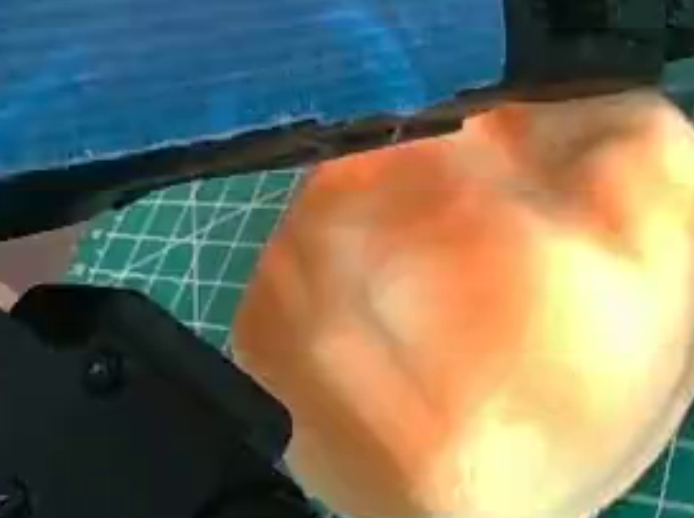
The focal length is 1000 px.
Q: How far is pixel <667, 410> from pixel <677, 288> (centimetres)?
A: 1.8 cm
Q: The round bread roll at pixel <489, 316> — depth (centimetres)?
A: 12.4 cm
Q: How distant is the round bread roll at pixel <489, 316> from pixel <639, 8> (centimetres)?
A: 4.2 cm
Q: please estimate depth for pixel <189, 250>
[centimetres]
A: 23.2 cm
